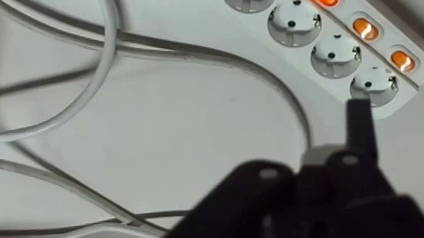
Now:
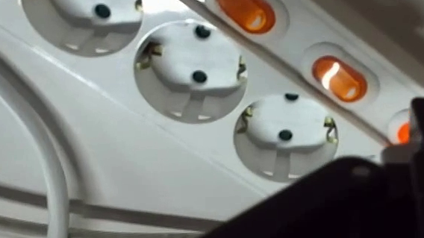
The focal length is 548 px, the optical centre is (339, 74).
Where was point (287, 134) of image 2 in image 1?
out of view
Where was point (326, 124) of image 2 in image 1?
out of view
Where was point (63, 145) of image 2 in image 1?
out of view
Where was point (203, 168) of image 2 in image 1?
[197, 12]
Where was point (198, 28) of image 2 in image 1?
out of view
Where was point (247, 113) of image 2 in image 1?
out of view
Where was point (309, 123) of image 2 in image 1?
out of view
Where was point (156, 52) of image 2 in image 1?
out of view
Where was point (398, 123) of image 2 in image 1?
out of view
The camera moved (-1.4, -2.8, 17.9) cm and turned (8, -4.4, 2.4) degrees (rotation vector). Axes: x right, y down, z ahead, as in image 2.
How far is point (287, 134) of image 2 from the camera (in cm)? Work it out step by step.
In image 1: out of view, so can't triangulate
Depth by eye: about 22.4 cm
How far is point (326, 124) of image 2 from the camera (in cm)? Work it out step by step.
In image 1: out of view, so can't triangulate
Depth by eye: about 22.2 cm
